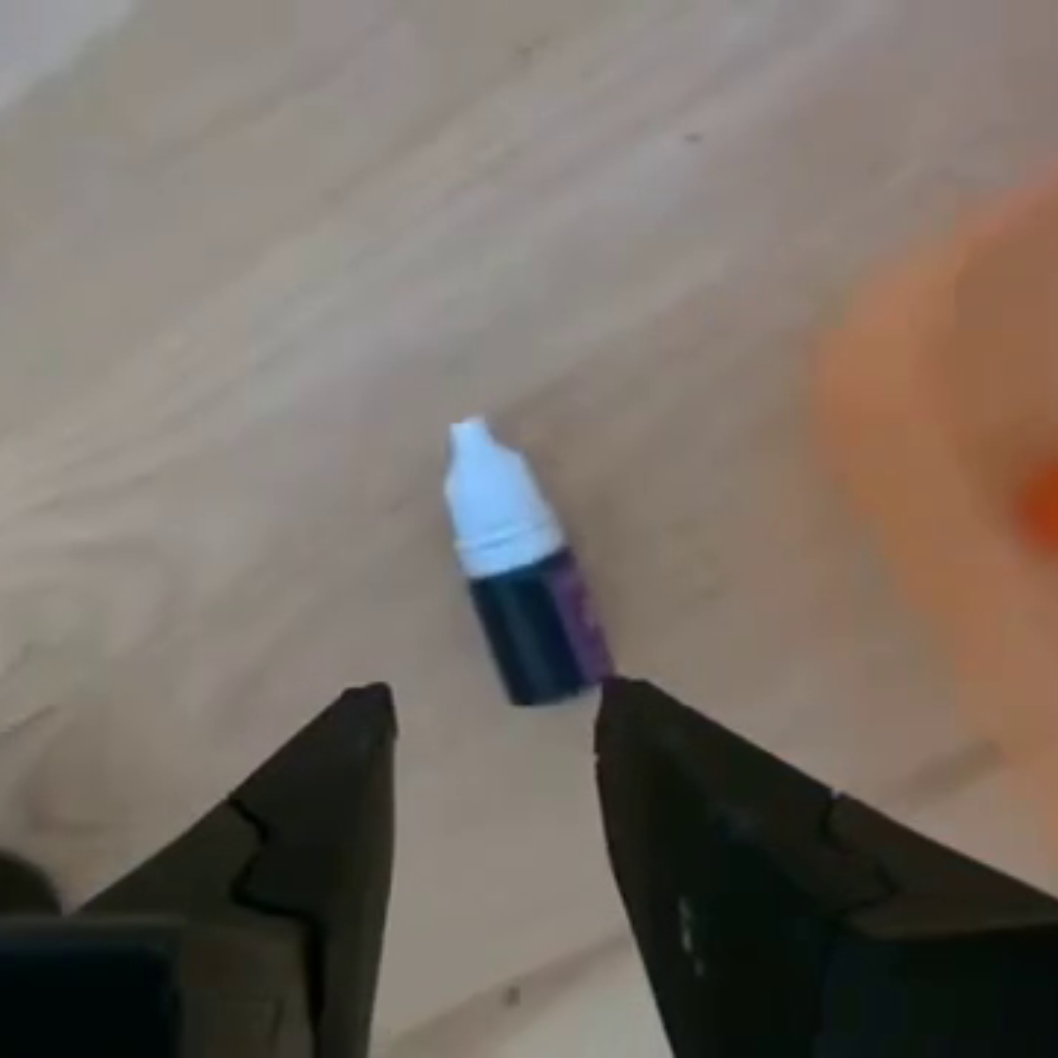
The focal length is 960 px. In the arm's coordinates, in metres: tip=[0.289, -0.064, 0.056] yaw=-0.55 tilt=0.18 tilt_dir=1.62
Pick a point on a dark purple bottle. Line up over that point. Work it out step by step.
Dark purple bottle: pixel (524, 598)
Where the gripper would land: (493, 591)
Gap right in the image: about 0.006 m
Gap up in the image: about -0.001 m
Image right, in the arm's axes = (cos(yaw), sin(yaw)) = (cos(-0.55), sin(-0.55)) = (0.853, -0.523)
Image up, in the arm's axes = (-sin(yaw), cos(yaw)) = (0.523, 0.853)
Move = gap right * image right + gap up * image up = 0.006 * (0.853, -0.523) + (-0.001) * (0.523, 0.853) = (0.005, -0.004) m
Goal = tip + move = (0.289, -0.064) + (0.005, -0.004) = (0.294, -0.068) m
Length of the move = sqrt(0.005^2 + (-0.004)^2) = 0.006 m
Already lined up (within 0.02 m)? 0.006 < 0.02, so yes
